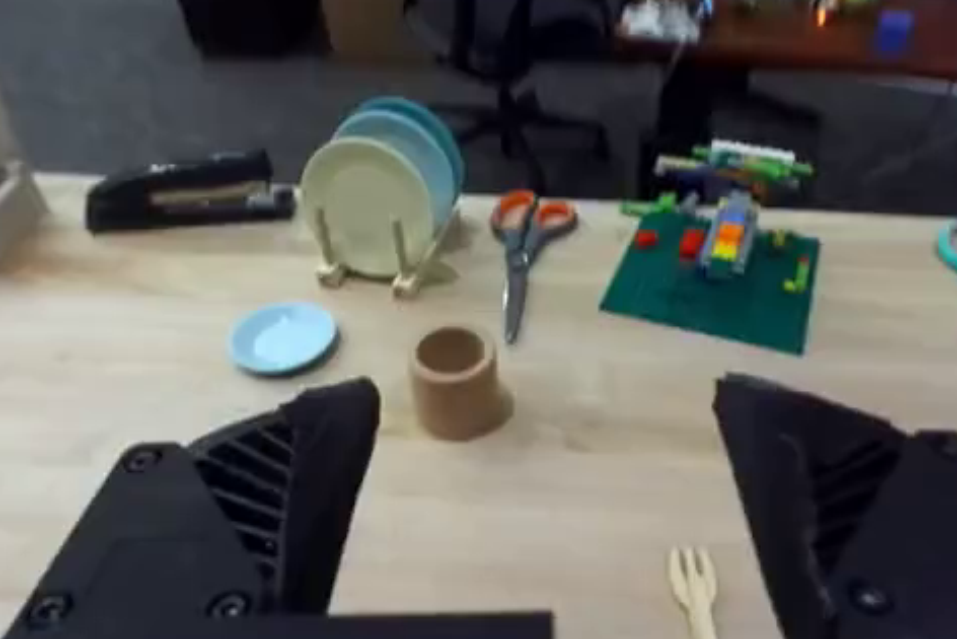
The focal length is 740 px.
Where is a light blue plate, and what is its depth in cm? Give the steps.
Position in the image: (282, 337)
Edges: (230, 338), (335, 338)
Size in pixels = 335 − 230 = 105 px
Actual size ≈ 8.0 cm
Depth = focal length × actual size ÷ size in pixels = 740 × 8.0 ÷ 105 = 56.4 cm
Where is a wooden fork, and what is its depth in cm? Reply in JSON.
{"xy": [692, 577], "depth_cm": 42.1}
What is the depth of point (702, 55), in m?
1.317
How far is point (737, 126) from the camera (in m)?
2.590
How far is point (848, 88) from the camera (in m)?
2.803
